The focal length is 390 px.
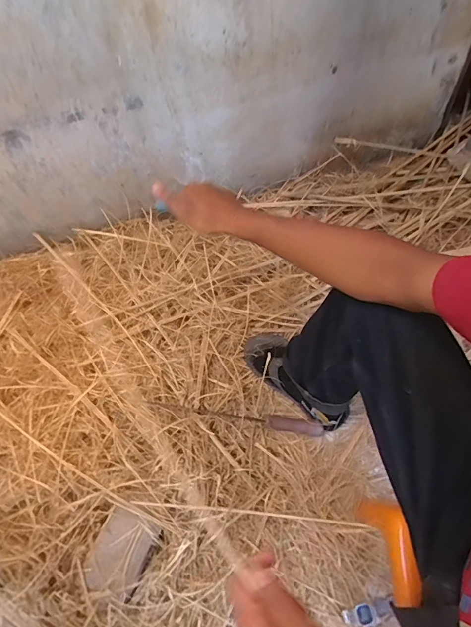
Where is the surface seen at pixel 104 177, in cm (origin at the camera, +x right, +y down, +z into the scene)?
(-33.9, -35.3, 101.7)

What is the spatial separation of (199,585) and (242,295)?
61.5cm

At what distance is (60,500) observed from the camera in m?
0.773

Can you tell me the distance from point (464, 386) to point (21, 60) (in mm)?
957

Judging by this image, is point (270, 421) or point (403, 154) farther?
point (403, 154)

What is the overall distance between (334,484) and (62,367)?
634 mm

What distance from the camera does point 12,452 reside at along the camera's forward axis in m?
0.806

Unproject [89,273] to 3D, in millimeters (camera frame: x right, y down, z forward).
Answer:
(-388, -107, 1042)

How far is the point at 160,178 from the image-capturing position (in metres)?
1.066

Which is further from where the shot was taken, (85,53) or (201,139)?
(201,139)

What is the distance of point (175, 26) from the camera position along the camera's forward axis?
80.1 cm

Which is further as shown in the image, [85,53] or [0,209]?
[0,209]

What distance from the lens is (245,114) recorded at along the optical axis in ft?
3.288

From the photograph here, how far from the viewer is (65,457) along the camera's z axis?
778mm

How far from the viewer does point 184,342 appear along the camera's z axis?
924mm

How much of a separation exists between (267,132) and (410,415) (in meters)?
0.852

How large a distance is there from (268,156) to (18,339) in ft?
2.674

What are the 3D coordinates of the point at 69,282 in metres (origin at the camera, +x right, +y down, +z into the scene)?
(-0.434, -0.081, 1.026)

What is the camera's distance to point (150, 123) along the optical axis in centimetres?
94.5

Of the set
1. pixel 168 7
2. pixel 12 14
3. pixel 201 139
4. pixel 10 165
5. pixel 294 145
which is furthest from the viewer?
pixel 294 145

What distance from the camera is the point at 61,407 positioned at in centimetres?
81.6

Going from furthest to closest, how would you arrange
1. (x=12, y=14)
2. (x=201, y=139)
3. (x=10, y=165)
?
(x=201, y=139)
(x=10, y=165)
(x=12, y=14)

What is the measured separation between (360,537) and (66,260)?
3.060 feet
